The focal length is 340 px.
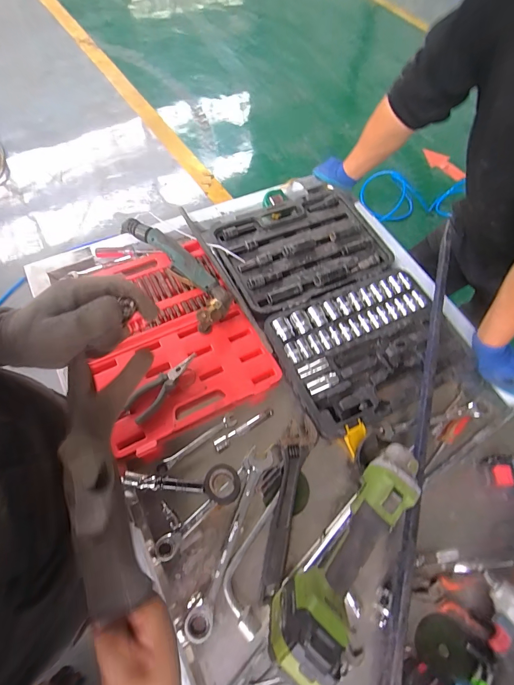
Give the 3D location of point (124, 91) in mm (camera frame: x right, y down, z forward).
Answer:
(-858, -1627, 2206)

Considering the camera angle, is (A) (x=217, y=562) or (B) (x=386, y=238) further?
(B) (x=386, y=238)

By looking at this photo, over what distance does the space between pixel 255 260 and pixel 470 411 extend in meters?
0.498

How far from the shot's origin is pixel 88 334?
0.961 ft

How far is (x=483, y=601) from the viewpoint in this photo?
1.614ft

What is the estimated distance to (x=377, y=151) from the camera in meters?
0.714

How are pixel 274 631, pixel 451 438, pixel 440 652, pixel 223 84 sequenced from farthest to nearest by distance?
pixel 223 84 → pixel 451 438 → pixel 440 652 → pixel 274 631

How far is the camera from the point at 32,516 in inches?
11.91

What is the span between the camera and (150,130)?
2.108 metres

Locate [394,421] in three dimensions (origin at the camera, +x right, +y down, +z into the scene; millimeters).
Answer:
(253, 145, 627)

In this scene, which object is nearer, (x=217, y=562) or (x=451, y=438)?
(x=217, y=562)

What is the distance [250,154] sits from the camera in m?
2.068

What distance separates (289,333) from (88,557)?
469 mm

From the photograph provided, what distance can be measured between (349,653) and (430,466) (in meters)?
0.304

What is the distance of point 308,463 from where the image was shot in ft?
2.010

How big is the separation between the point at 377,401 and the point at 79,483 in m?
0.489

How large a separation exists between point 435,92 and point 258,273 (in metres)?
0.417

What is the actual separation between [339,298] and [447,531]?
0.439m

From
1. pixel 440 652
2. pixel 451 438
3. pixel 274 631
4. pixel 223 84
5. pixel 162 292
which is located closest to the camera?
pixel 274 631

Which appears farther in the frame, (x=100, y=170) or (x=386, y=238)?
(x=100, y=170)

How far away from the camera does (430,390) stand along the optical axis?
601mm

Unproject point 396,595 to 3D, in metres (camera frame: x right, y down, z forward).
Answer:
(0.199, 0.361, 0.485)

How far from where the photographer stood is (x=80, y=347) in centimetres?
30.5
